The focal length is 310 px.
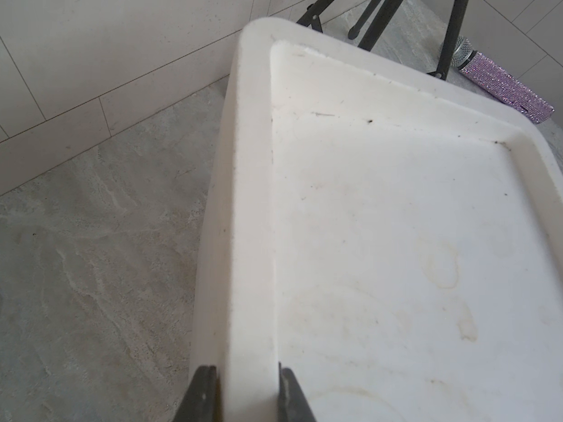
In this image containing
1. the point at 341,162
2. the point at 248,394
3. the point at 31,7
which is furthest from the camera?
the point at 31,7

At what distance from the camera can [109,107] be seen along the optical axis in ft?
1.144

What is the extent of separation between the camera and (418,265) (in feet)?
0.453

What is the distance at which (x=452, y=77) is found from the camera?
23.91 inches

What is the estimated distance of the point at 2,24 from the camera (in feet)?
0.703

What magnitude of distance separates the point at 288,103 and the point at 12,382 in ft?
1.134

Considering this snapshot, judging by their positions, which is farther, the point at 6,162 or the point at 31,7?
the point at 6,162

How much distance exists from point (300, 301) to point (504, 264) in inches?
4.27

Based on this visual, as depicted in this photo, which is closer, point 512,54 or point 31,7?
point 31,7

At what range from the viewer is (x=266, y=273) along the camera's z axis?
0.089m

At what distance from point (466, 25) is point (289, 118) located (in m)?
0.814

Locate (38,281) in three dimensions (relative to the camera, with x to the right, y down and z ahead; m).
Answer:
(-0.259, 0.070, 0.298)

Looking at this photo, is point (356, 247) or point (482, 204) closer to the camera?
point (356, 247)

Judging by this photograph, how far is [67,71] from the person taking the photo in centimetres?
28.0

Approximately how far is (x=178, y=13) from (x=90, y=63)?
0.111 m

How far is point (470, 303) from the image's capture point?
0.460 ft

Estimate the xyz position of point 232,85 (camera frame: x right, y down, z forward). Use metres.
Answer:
(-0.021, -0.048, 0.123)

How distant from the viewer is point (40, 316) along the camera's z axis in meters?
0.288

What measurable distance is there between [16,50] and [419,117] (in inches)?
12.45

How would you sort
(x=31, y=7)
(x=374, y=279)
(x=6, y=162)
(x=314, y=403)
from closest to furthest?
(x=314, y=403)
(x=374, y=279)
(x=31, y=7)
(x=6, y=162)

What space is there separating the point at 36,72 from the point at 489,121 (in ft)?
1.183

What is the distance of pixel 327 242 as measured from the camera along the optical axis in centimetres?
12.7

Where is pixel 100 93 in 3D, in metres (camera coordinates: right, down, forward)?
(-0.209, -0.126, 0.328)
